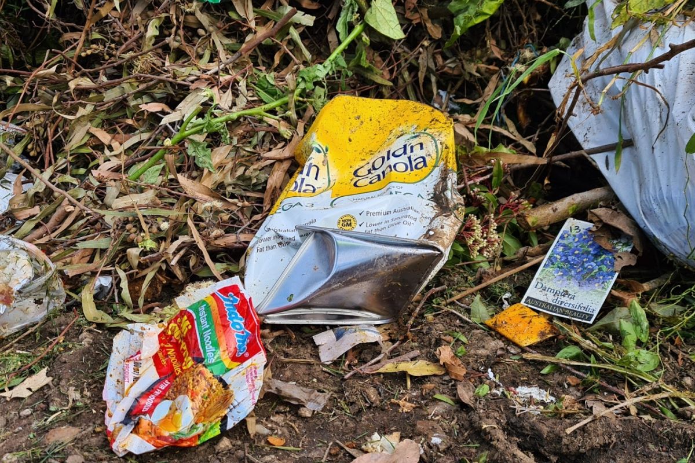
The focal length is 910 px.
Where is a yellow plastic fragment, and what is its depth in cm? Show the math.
Position in the image: (522, 326)
Edges: (486, 320), (559, 333)
Apparent size = sqrt((559 - 486)^2 + (333 - 320)^2) = 74 px
Actual size: about 5.6 cm
Depth = focal length * actual size / apparent size = 910 * 5.6 / 74 = 68.9 cm
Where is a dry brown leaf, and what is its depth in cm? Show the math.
Position in the image: (504, 158)
Edges: (467, 157), (547, 160)
Apparent size = sqrt((547 - 467)^2 + (160 - 157)^2) = 80 px
Actual size: about 6.8 cm
Depth = focal length * actual size / apparent size = 910 * 6.8 / 80 = 77.3 cm
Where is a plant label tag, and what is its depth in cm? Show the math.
Position in the image: (575, 274)
Edges: (549, 313), (608, 239)
Apparent size = sqrt((608 - 549)^2 + (313 - 239)^2) = 95 px
Actual size: about 7.6 cm
Depth = focal length * actual size / apparent size = 910 * 7.6 / 95 = 72.8 cm
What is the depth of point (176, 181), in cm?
76.5
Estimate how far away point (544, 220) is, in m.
0.761
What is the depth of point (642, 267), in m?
0.747
